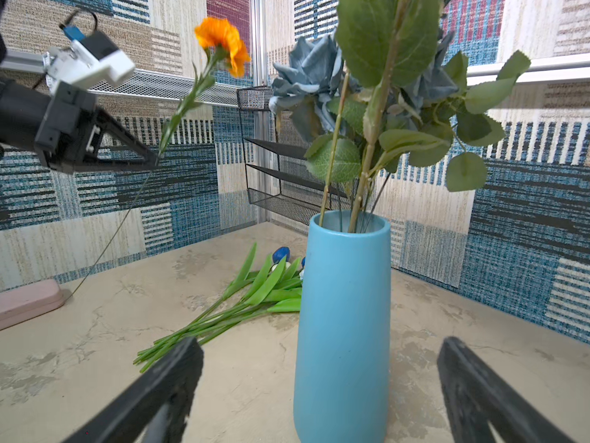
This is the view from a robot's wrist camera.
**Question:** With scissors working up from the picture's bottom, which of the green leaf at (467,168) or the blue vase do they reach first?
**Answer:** the blue vase

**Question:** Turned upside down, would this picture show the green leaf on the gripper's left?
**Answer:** yes

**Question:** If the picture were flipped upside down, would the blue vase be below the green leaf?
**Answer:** no

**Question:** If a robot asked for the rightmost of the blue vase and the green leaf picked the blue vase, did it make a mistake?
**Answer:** yes

